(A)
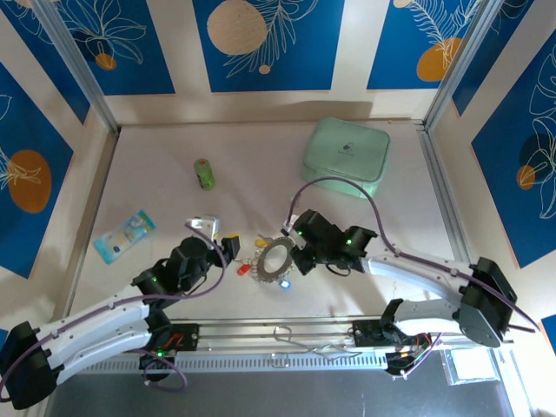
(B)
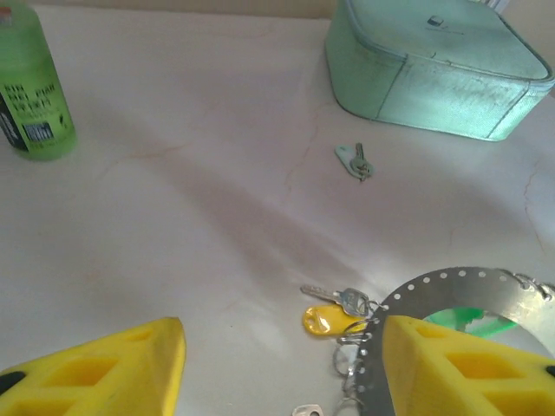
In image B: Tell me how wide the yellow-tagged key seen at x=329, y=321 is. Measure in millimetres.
23mm.

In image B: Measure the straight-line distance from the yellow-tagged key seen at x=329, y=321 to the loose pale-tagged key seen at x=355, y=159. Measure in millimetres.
183mm.

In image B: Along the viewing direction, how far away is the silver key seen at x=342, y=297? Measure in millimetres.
263mm.

